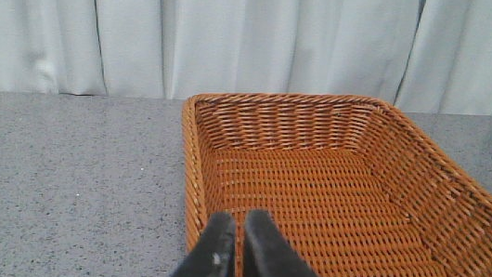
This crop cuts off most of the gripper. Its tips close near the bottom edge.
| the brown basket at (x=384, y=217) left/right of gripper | Right. |
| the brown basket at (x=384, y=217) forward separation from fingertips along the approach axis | 27.2 cm. |
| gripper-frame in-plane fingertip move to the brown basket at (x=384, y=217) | 13.9 cm to the right and 14.7 cm down. |
